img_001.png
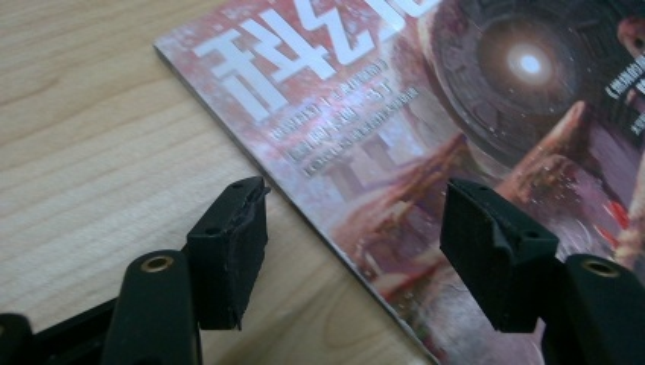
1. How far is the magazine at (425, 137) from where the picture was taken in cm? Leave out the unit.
12.4
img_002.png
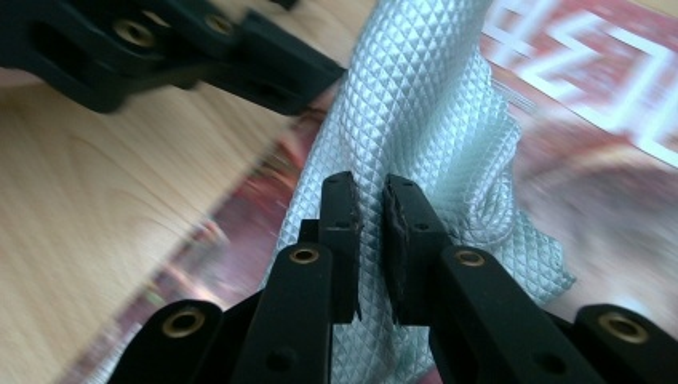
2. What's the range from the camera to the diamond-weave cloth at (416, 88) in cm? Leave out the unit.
9.0
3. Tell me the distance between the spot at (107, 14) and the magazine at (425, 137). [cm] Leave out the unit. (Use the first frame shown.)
13.7
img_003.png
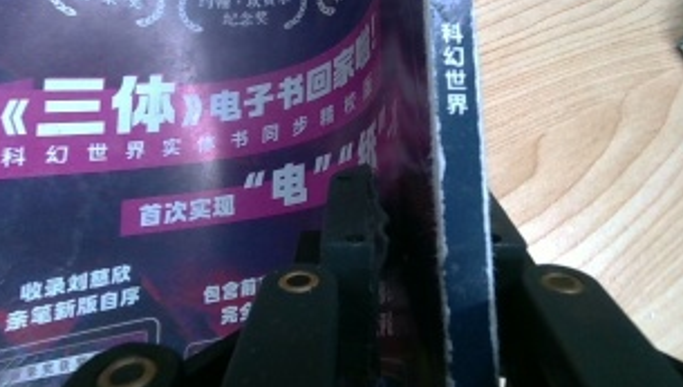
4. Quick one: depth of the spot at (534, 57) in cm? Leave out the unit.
20.4
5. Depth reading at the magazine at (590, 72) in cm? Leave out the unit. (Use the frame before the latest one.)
12.4
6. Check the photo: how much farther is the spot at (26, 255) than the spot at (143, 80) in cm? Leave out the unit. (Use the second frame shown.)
5.2
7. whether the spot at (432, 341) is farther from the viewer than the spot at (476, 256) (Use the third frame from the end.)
Yep.
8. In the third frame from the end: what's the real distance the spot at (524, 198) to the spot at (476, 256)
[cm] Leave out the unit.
4.1
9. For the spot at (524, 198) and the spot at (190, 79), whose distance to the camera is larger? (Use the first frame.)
spot at (190, 79)
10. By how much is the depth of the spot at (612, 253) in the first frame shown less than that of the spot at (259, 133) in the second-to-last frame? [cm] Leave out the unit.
3.3
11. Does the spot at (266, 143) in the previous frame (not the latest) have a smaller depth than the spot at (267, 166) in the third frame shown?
Yep.
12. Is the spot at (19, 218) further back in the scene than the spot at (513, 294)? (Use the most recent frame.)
Yep.
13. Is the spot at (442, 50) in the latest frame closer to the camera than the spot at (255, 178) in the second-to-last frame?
Yep.
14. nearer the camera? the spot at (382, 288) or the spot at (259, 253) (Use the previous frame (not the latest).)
spot at (382, 288)
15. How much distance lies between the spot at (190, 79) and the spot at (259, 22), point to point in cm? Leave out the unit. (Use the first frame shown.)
3.8
